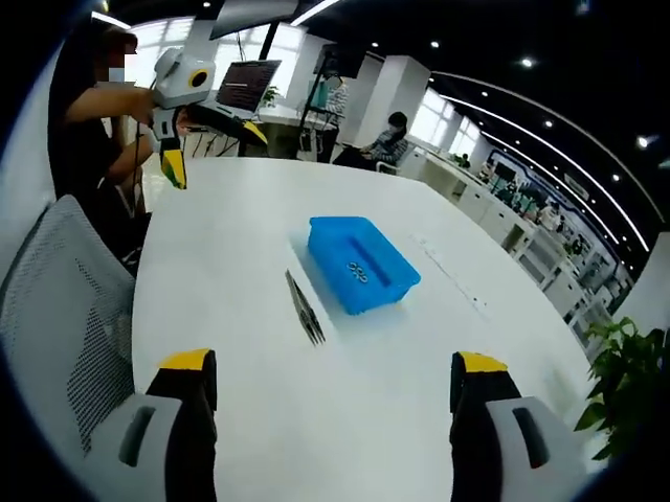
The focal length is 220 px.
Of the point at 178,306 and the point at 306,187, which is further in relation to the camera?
the point at 306,187

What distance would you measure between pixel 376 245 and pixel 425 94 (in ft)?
18.164

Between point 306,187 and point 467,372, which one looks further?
point 306,187

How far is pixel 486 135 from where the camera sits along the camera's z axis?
4944 mm

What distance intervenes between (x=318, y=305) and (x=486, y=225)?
2.568 metres

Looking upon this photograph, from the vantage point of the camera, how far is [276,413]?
16.7 centimetres

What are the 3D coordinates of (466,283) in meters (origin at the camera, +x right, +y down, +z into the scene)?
(0.305, 0.068, 0.453)

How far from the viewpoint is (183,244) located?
11.32 inches

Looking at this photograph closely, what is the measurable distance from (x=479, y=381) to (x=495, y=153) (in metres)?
7.772

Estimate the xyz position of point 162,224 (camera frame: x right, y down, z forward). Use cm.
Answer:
(-30.7, -5.5, 29.9)

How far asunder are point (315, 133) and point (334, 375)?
2.315 meters

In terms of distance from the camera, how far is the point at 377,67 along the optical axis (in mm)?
3357

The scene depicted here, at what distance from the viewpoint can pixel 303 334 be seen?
0.250 metres

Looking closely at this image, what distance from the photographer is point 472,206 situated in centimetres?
224.8

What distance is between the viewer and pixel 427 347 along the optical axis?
0.284m

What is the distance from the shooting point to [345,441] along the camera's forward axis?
0.161 meters

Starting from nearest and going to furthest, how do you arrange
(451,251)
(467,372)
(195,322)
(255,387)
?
(467,372), (255,387), (195,322), (451,251)
